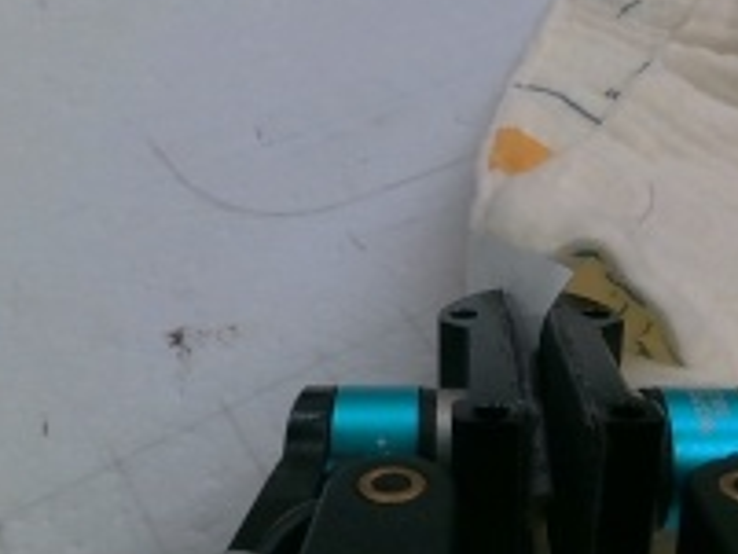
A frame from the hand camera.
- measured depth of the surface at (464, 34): 224 mm
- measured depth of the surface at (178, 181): 179 mm
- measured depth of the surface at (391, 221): 177 mm
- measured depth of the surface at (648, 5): 233 mm
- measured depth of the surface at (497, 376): 88 mm
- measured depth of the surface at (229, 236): 171 mm
